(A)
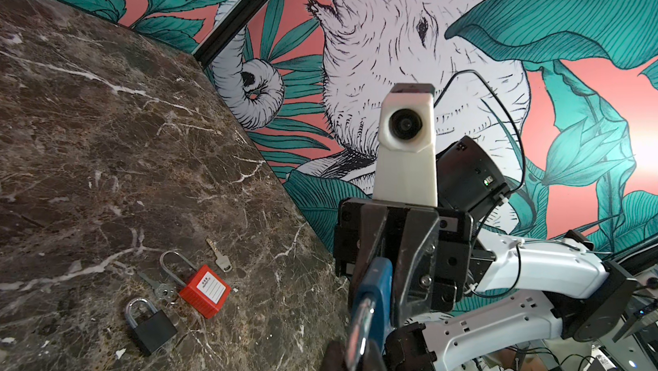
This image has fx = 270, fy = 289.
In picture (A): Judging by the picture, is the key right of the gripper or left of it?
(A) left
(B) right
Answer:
A
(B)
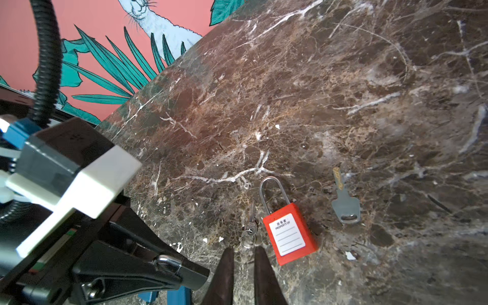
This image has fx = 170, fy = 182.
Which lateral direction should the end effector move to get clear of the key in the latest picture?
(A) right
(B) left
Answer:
B
